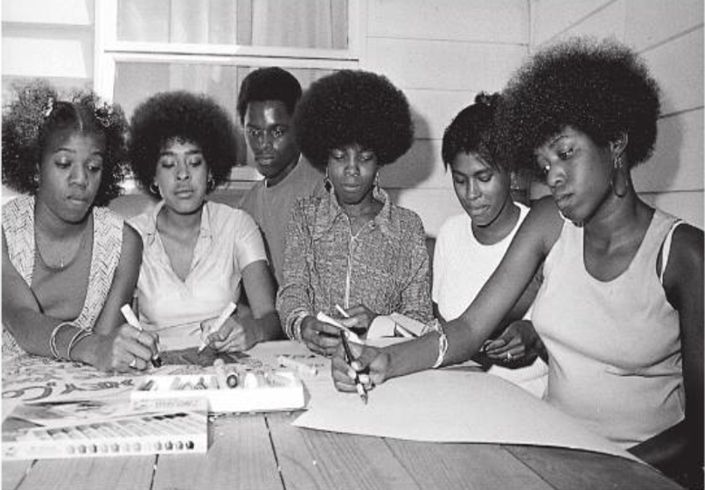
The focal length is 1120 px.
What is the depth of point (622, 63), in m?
1.959
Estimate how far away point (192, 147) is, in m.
2.511
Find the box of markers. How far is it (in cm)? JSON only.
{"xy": [228, 389], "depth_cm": 158.2}
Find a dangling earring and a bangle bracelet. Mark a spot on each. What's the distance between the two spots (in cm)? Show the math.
Dangling earring: at (619, 178), depth ~ 189.5 cm
Bangle bracelet: at (440, 344), depth ~ 188.2 cm
Gap across the image ~ 41.4 cm
Depth gap = 189.5 - 188.2 = 1.3 cm
Total distance = sqrt(gap across the image**2 + depth gap**2) = sqrt(41.4**2 + 1.3**2) = 41.4 cm
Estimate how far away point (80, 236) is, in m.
2.223
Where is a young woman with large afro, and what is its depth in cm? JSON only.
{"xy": [591, 259], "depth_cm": 192.8}
